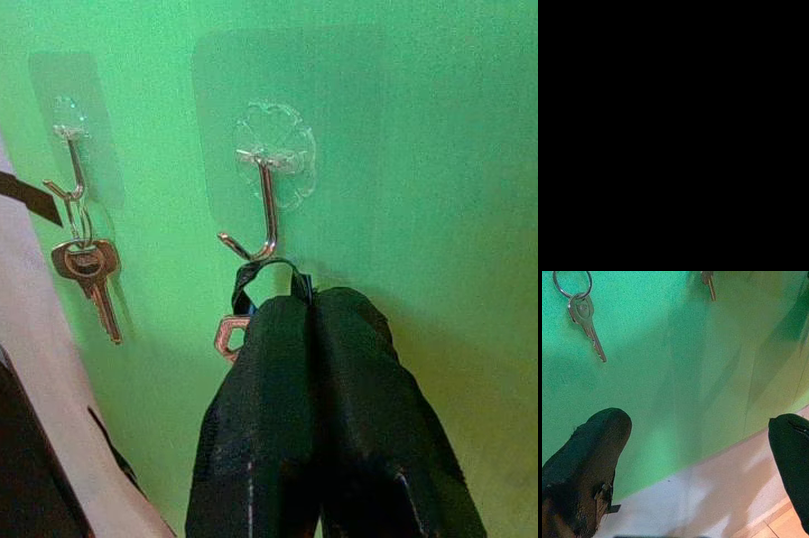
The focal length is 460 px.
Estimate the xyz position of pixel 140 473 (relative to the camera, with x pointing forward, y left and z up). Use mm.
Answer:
(326, 92, -147)

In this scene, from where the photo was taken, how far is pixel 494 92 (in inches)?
2.67

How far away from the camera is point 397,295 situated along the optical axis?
9.8cm

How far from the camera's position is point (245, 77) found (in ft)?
0.329

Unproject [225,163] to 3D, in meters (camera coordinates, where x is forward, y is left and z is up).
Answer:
(0.117, 0.012, 0.027)

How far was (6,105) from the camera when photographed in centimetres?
20.7

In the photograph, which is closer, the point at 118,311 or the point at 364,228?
the point at 364,228

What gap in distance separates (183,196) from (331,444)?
0.092m

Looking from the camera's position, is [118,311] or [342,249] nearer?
[342,249]

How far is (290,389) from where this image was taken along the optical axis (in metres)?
0.068

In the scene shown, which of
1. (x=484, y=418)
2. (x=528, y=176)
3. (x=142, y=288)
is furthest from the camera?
(x=142, y=288)

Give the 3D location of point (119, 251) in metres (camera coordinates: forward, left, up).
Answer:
(0.186, 0.061, 0.007)

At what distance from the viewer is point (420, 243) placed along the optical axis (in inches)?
3.49

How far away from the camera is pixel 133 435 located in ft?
0.948

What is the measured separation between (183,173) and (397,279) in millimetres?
69

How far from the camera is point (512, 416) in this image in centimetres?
9.1

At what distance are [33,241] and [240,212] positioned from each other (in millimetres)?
201

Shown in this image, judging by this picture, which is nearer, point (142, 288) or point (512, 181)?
point (512, 181)

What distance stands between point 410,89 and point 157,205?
0.309 feet

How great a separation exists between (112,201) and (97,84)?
0.043 meters

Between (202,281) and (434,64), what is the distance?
0.318 ft

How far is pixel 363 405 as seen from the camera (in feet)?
0.212

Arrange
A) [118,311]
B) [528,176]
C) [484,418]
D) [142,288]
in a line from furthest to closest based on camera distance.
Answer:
[118,311]
[142,288]
[484,418]
[528,176]
